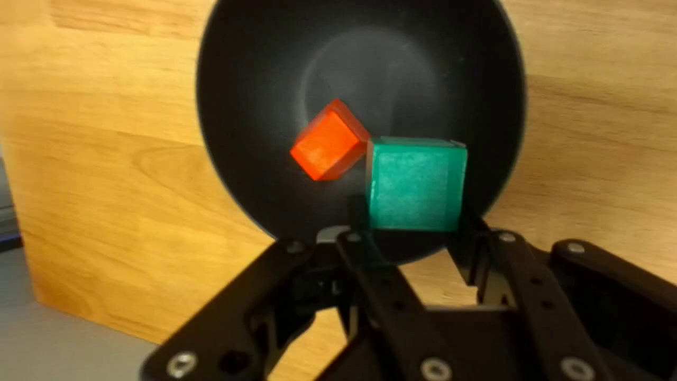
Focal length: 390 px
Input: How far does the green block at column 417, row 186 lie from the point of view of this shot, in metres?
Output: 0.149
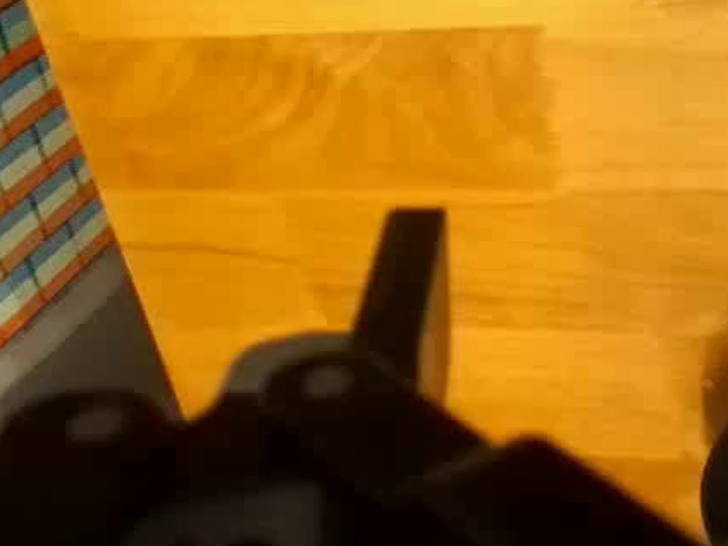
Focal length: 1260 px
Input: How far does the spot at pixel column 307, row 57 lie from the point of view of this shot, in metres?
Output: 0.534
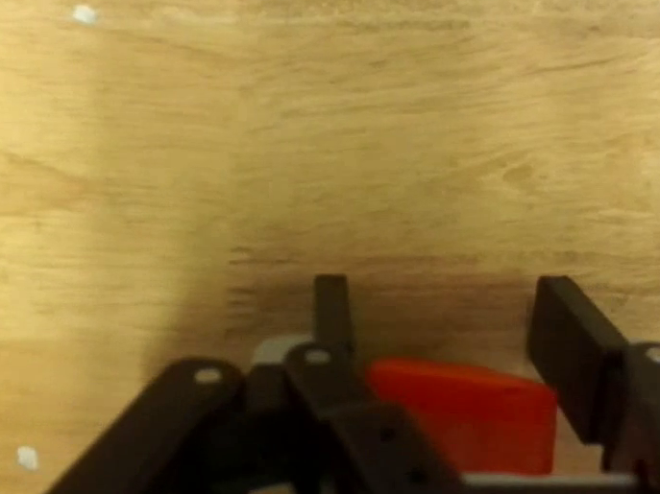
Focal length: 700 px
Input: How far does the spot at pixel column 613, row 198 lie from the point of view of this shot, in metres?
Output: 0.172
